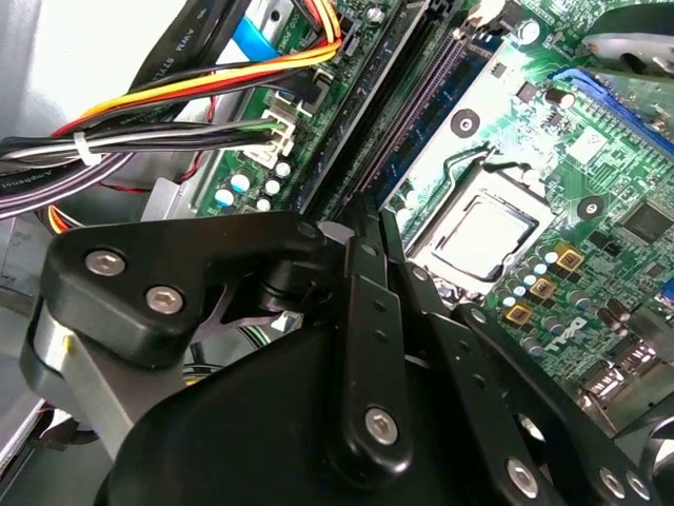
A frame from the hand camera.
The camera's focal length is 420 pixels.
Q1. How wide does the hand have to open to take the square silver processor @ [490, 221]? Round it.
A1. 5 cm

